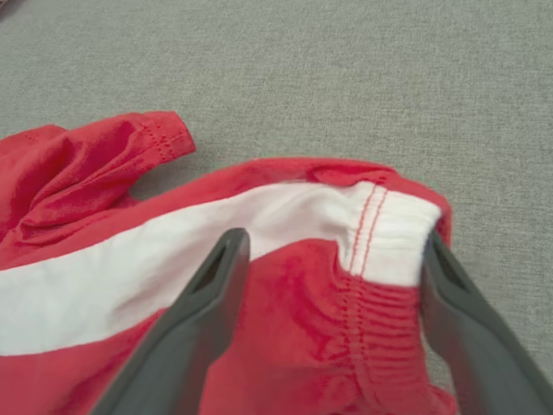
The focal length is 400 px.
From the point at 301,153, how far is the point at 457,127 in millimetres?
82

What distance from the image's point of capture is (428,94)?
8.39 inches

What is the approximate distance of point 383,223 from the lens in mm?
96

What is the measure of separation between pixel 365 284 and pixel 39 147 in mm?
178

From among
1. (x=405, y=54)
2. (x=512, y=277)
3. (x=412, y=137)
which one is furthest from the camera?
(x=405, y=54)

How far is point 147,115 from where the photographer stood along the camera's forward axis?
203mm

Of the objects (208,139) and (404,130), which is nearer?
(404,130)

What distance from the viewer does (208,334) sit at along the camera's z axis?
0.261 ft

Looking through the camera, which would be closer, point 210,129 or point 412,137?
point 412,137

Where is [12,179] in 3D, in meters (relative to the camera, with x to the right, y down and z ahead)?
(-0.128, -0.013, 0.203)

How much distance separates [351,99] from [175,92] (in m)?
0.12

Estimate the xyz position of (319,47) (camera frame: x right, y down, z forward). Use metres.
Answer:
(0.028, -0.103, 0.254)

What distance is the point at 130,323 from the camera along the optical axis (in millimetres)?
145

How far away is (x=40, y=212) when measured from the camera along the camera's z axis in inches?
7.99

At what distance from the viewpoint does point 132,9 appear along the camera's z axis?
0.35 metres

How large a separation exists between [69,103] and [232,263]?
10.20 inches

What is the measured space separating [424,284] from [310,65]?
0.19 metres

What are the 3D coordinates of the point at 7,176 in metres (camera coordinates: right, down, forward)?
(-0.131, -0.015, 0.204)

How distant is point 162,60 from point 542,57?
24.4 centimetres

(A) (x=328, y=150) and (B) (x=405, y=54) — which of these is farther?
(B) (x=405, y=54)

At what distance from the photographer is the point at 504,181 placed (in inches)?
7.01

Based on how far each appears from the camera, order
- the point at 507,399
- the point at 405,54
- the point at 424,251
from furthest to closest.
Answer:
the point at 405,54 → the point at 424,251 → the point at 507,399

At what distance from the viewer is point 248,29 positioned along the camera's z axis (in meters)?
0.28
